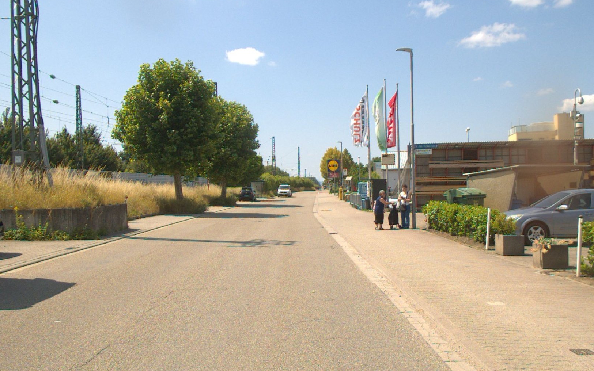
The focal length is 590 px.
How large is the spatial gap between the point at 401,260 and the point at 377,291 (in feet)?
12.8

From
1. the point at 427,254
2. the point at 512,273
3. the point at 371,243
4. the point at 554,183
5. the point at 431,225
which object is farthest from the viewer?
the point at 554,183

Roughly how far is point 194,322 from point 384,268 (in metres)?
5.42

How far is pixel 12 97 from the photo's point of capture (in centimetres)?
1994

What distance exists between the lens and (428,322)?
685cm

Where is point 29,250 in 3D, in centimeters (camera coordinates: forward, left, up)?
(1457, 662, -154)

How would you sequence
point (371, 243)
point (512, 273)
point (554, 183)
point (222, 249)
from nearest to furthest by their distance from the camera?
point (512, 273)
point (222, 249)
point (371, 243)
point (554, 183)

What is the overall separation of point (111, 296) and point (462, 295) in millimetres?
5080

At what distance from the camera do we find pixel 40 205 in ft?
58.4

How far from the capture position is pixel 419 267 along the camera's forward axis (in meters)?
11.5

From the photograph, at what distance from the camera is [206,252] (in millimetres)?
14756

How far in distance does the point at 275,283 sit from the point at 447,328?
12.3 feet

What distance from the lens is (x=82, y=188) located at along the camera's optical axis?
18.2 m

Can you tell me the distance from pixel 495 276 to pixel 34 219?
13.5 metres

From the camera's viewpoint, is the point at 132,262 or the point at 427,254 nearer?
the point at 132,262

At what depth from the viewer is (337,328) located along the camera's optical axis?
21.4 ft

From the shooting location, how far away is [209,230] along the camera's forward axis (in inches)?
890

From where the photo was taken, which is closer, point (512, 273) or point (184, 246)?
point (512, 273)

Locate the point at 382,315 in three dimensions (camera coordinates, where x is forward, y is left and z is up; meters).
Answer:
(7.26, -1.05, -1.53)

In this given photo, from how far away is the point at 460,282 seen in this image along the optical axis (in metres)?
9.60

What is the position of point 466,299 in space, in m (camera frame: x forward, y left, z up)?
(8.06, -2.31, -1.49)

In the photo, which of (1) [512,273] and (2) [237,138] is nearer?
(1) [512,273]

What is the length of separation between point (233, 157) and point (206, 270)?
1617 inches
